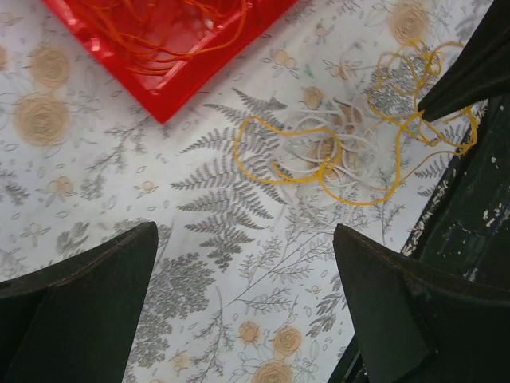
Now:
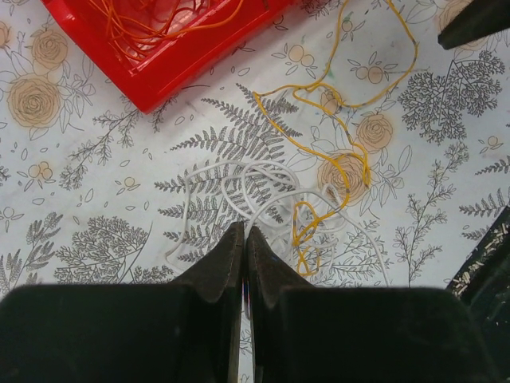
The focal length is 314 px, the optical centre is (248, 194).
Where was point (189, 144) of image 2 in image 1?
[197, 145]
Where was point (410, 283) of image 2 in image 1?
[384, 236]
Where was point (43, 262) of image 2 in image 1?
hidden
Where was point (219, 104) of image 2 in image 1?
[219, 108]
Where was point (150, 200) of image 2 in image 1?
[168, 199]
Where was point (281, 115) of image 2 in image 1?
[273, 112]
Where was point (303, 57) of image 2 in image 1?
[286, 61]
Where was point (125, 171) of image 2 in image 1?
[142, 177]
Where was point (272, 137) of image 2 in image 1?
[268, 132]
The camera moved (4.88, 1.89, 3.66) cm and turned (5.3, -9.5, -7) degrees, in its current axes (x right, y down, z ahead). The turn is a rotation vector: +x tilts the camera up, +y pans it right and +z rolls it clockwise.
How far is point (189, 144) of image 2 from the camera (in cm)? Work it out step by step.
In image 1: (197, 145)
Lens distortion: small
With the camera's turn undone = (197, 145) rotated by (-5.3, 9.5, 7) degrees = (254, 172)
Parallax in x = 254 - 189 = 65 px
Pixels from centre = 254 - 248 = 6 px
Depth = (focal length × move right - pixels from centre × move ahead) / parallax = (314 × 4.88 - 6 × 3.66) / 65 = (1532.32 - 21.96) / 65 = 1510.36 / 65 = 23.2 cm
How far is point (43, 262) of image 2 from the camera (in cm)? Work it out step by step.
In image 1: hidden, so can't triangulate
Depth by eye ≈ 23.3 cm
